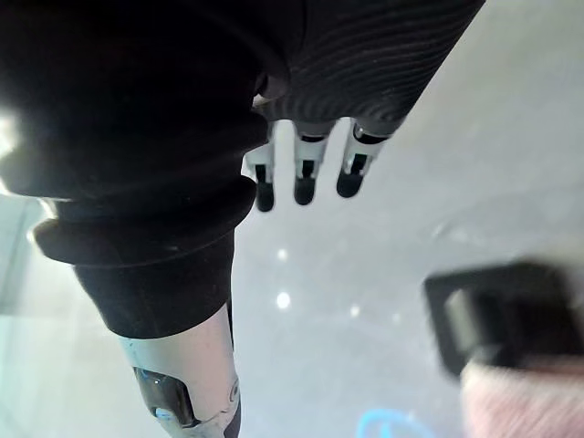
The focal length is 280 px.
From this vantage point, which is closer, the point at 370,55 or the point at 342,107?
the point at 370,55

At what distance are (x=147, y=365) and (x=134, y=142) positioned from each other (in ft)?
0.20

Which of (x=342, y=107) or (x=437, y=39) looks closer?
(x=437, y=39)

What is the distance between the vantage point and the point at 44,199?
5.2cm

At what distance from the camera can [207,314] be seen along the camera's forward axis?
7.8 cm

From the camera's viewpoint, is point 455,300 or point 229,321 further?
point 455,300

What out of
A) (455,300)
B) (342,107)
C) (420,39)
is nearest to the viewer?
(420,39)

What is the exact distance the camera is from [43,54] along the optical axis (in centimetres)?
3.4

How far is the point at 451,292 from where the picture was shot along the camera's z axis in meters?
0.18

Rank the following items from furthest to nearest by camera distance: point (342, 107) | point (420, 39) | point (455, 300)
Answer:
point (455, 300), point (342, 107), point (420, 39)

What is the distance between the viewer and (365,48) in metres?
0.06

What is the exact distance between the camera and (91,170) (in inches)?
1.69

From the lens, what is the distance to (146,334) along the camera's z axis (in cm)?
7.1

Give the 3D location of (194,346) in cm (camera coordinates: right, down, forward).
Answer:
(-2.5, 3.2, 7.5)

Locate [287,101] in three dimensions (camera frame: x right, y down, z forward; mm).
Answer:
(1, -35, 77)

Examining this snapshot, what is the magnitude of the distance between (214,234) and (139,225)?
0.02 metres

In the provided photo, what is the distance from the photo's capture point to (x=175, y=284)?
0.227ft

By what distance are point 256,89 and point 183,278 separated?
0.05 m

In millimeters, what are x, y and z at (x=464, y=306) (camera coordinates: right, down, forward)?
(97, 42, 149)

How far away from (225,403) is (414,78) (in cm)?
11.3

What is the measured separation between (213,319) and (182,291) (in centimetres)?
1.5

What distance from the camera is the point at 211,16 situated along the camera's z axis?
0.131 ft
